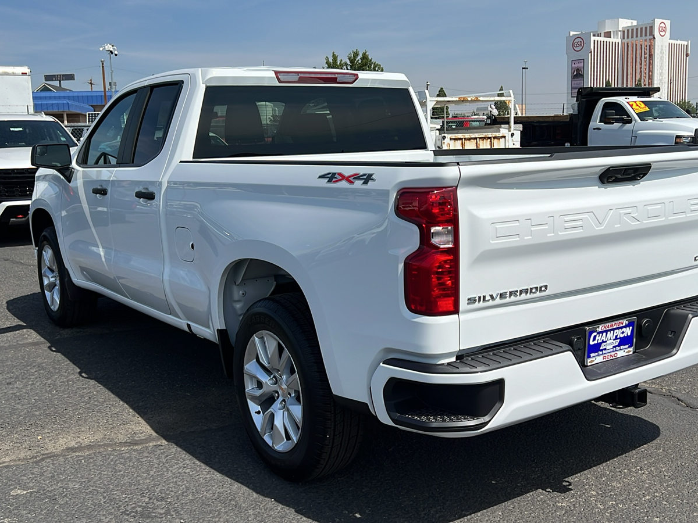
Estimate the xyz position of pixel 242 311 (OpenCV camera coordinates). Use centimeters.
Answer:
(-56, 26, 415)

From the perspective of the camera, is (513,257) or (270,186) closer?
(513,257)

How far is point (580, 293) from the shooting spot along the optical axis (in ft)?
10.6

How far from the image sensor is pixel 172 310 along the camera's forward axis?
469 centimetres

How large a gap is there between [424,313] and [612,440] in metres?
1.80

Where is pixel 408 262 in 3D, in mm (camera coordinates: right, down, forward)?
(214, 3, 2884)

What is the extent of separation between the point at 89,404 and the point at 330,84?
2505mm

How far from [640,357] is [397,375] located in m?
1.19

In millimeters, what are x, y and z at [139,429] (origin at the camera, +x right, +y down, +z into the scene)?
(-1165, 936, 4437)

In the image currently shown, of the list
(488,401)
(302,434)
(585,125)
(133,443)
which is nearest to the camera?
(488,401)

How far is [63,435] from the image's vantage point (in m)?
4.38

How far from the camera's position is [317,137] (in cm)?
501

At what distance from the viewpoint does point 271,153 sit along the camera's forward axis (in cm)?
482

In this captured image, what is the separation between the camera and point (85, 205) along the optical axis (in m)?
5.63

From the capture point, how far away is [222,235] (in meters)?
3.93

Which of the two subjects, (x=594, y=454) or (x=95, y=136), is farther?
(x=95, y=136)

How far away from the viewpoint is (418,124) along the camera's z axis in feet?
18.1

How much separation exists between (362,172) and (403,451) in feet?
5.36

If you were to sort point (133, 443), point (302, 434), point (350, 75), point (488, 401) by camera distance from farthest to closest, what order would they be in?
point (350, 75), point (133, 443), point (302, 434), point (488, 401)

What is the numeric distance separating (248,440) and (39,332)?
3165 mm

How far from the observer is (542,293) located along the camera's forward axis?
10.2 feet

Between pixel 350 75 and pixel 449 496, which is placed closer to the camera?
pixel 449 496

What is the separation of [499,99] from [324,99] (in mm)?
13987
